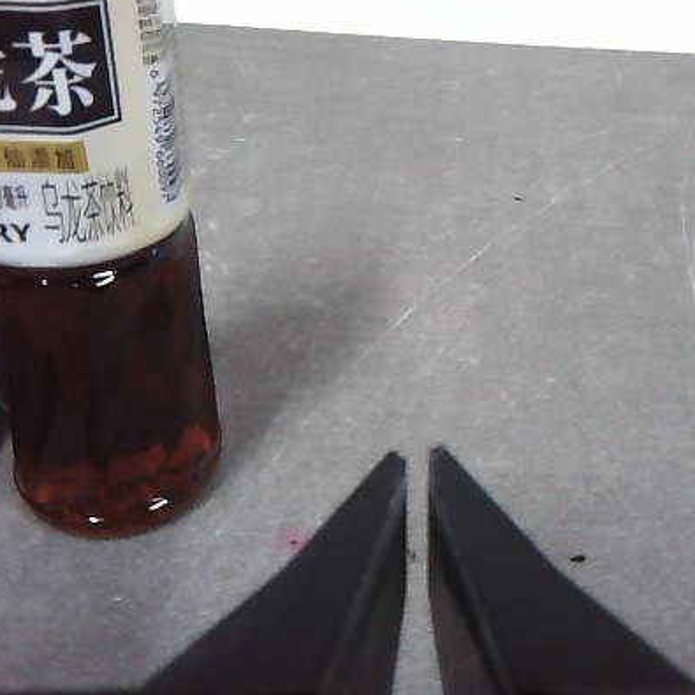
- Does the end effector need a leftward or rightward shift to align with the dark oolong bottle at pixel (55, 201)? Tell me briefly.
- To reach the dark oolong bottle at pixel (55, 201), the hand has to go left.
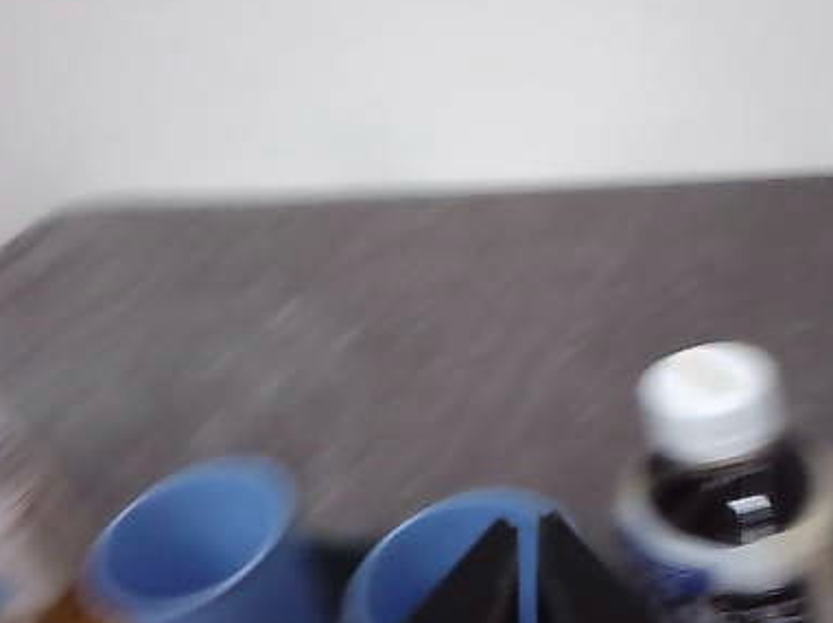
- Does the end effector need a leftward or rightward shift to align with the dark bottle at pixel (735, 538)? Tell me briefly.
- To reach the dark bottle at pixel (735, 538), the hand has to go right.
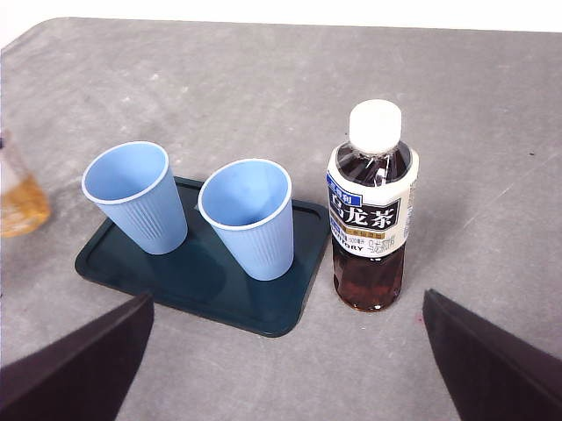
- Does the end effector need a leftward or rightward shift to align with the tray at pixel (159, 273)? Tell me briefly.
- To reach the tray at pixel (159, 273), the hand has to go left.
